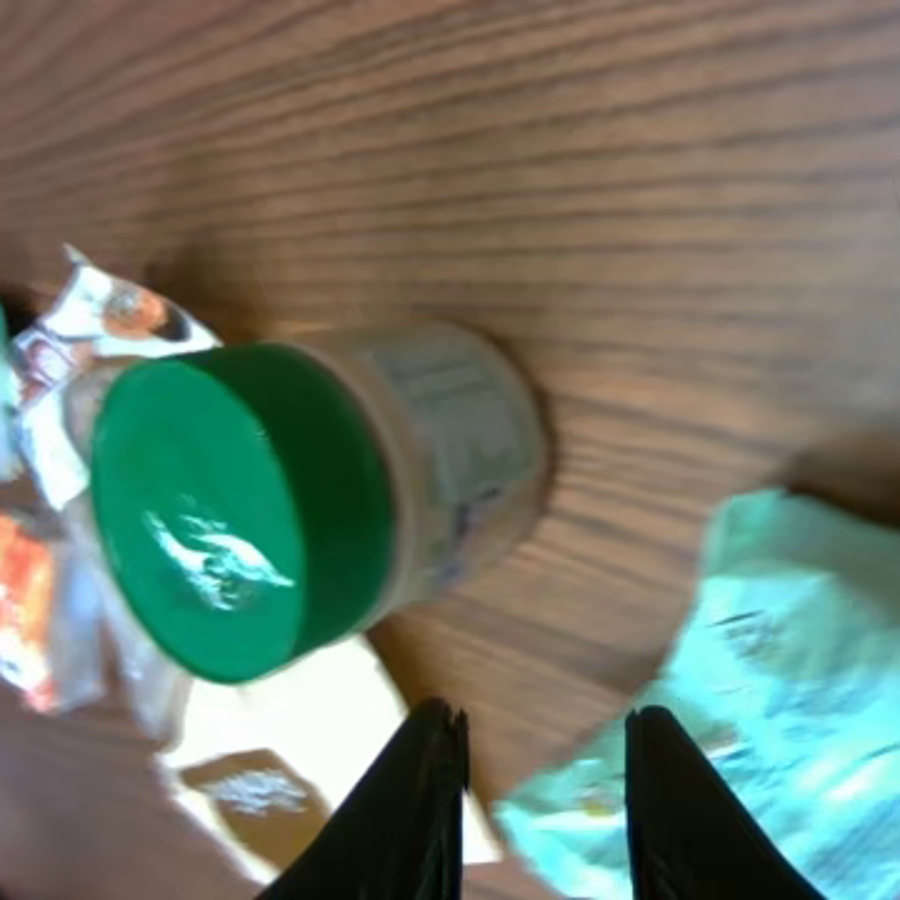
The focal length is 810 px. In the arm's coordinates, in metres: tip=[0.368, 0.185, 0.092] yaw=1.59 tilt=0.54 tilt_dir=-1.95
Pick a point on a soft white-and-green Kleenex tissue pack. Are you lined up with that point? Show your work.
Soft white-and-green Kleenex tissue pack: at (868, 686)
Where the gripper would land: (738, 564)
Gap right in the picture ~ 0.025 m
Gap up in the picture ~ -0.014 m
Picture right, in the arm's axes = (cos(yaw), sin(yaw)) = (cos(1.59), sin(1.59)) = (-0.019, 1.000)
Picture up, in the arm's axes = (-sin(yaw), cos(yaw)) = (-1.000, -0.019)
Move = gap right * picture right + gap up * picture up = 0.025 * (-0.019, 1.000) + (-0.014) * (-1.000, -0.019) = (0.014, 0.025) m
Target = tip + move = (0.368, 0.185) + (0.014, 0.025) = (0.382, 0.210) m
Distance to move = sqrt(0.014**2 + 0.025**2) = 0.029 m
Lined up (within 0.02 m)? 0.029 >= 0.02, so no
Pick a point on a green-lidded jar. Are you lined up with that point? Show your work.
Green-lidded jar: at (318, 463)
Where the gripper would land: (738, 564)
Gap right in the picture ~ -0.067 m
Gap up in the picture ~ 0.019 m
Picture right, in the arm's axes = (cos(yaw), sin(yaw)) = (cos(1.59), sin(1.59)) = (-0.019, 1.000)
Picture up, in the arm's axes = (-sin(yaw), cos(yaw)) = (-1.000, -0.019)
Move = gap right * picture right + gap up * picture up = -0.067 * (-0.019, 1.000) + 0.019 * (-1.000, -0.019) = (-0.018, -0.067) m
Target = tip + move = (0.368, 0.185) + (-0.018, -0.067) = (0.350, 0.118) m
Distance to move = sqrt((-0.018)**2 + (-0.067)**2) = 0.069 m
Lined up (within 0.02 m)? 0.069 >= 0.02, so no
